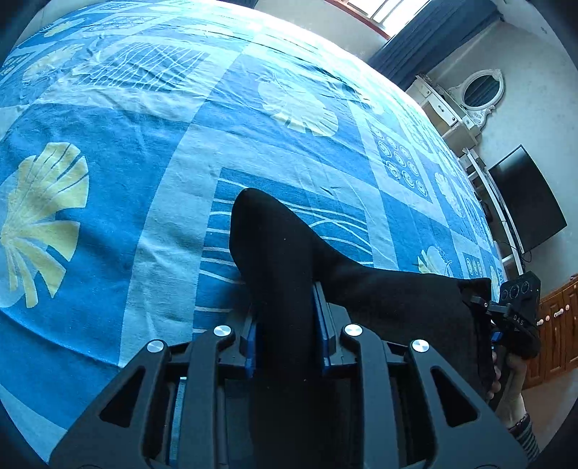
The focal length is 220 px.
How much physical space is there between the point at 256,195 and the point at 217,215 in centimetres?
3.6

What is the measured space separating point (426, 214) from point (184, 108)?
36.7 centimetres

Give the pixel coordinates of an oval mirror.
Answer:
(480, 90)

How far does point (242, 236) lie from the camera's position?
117 mm

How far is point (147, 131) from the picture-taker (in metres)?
0.14

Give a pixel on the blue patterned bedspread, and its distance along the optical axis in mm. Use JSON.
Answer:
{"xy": [108, 162], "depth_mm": 116}

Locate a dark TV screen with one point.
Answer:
[527,202]

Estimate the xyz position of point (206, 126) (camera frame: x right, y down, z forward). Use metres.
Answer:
(-0.073, -0.096, 0.174)

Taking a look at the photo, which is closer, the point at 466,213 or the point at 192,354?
the point at 192,354

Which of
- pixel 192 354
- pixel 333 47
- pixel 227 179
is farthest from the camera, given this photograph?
pixel 333 47

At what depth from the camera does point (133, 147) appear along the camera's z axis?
130 millimetres

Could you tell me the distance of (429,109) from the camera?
187.4 centimetres

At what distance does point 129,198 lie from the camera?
0.12 meters

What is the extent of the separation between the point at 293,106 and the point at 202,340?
0.28m

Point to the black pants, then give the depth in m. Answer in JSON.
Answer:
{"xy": [289, 260], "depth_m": 0.106}

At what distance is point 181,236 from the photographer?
0.12m

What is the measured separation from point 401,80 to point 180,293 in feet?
10.67

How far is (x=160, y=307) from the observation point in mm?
100

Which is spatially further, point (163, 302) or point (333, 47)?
point (333, 47)

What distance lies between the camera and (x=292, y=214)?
128 mm

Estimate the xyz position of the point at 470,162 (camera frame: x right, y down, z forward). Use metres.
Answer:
(1.736, -0.679, 1.501)

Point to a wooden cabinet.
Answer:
(556, 324)
